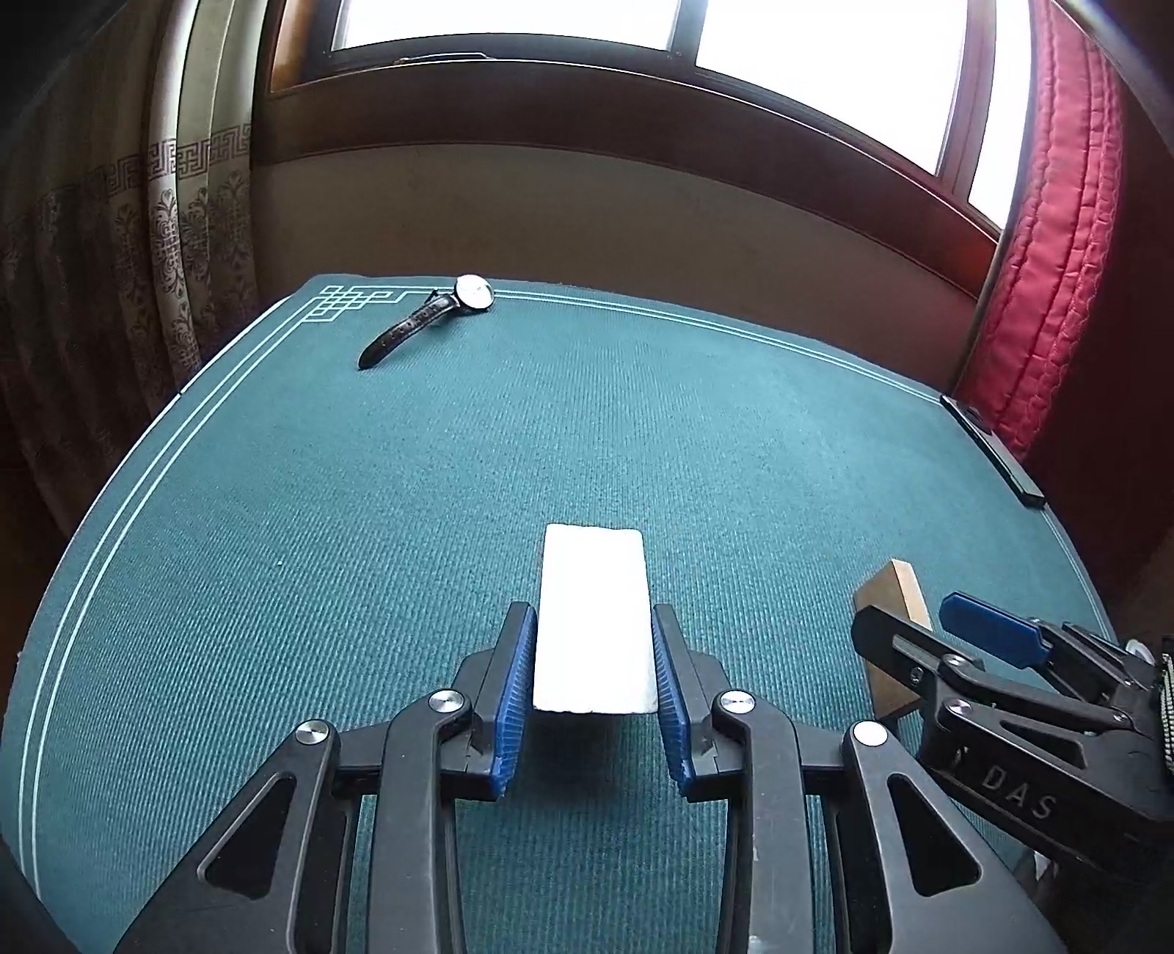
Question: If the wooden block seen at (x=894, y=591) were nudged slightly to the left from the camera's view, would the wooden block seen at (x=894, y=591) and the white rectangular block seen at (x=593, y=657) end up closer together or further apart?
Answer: Closer together.

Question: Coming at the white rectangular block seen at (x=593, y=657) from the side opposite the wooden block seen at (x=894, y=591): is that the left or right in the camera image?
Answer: Left.

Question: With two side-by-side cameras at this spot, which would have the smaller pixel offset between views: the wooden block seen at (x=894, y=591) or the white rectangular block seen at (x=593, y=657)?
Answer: The wooden block.

